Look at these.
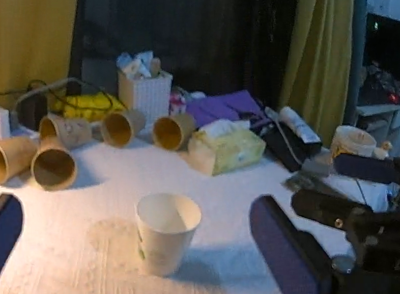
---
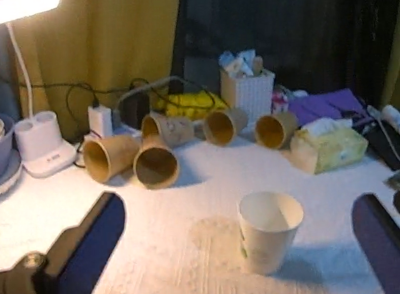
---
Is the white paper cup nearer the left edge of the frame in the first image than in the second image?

Yes

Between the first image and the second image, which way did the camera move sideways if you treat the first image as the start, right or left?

Left

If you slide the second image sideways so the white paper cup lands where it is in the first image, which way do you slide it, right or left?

Left

